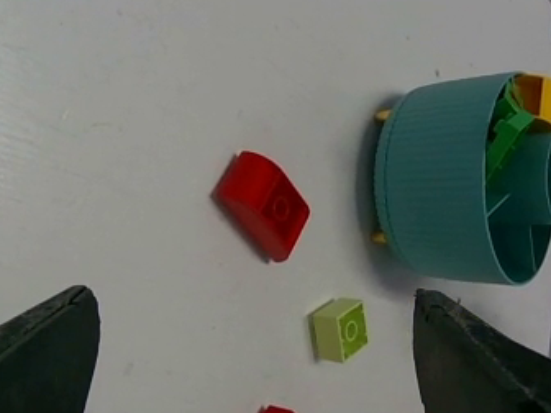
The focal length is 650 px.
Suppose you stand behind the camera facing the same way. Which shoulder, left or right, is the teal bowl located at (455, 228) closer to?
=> Right
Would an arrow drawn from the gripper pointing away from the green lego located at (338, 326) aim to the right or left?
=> Left
